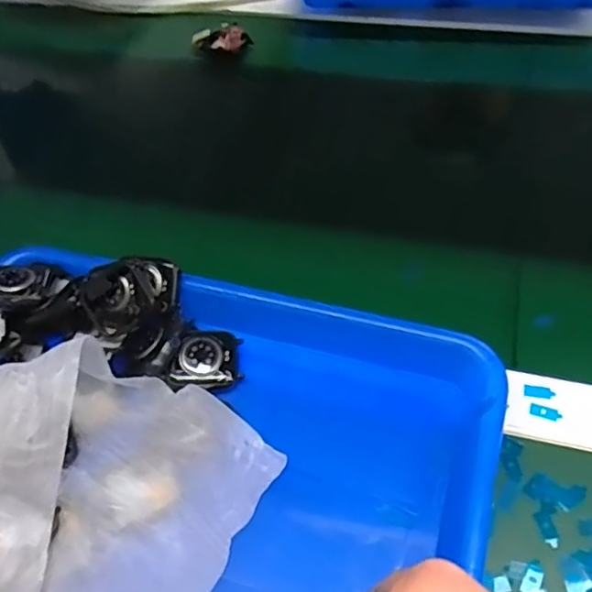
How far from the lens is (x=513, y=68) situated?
63.3cm

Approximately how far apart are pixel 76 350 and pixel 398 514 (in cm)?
18.4

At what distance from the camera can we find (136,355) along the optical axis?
13.91 inches

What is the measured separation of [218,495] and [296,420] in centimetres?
7.6

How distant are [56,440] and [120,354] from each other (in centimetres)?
7.8

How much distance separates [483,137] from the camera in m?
1.01

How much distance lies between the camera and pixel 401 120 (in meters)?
1.05

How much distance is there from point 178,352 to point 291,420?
77mm

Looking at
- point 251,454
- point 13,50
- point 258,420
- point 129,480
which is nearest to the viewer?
point 251,454

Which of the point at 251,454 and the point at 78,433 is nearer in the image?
the point at 251,454

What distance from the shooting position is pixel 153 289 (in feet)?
1.20

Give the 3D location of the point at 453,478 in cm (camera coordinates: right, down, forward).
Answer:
(8.1, 9.4, 30.9)

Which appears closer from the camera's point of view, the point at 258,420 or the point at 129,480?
the point at 129,480

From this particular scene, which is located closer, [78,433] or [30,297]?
[78,433]

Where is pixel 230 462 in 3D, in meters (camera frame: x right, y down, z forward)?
(-0.031, 0.079, 0.287)

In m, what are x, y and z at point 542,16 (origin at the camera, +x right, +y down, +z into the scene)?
(0.237, -0.268, 0.577)

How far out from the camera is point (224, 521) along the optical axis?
0.28m

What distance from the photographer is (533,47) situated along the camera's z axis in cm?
61.8

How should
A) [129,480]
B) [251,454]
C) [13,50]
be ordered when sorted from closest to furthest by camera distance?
[251,454] < [129,480] < [13,50]

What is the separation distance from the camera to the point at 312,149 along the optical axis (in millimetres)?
779

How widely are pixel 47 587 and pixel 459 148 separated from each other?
93.8 cm

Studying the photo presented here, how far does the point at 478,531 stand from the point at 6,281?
30.2 centimetres

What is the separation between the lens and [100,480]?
1.032ft
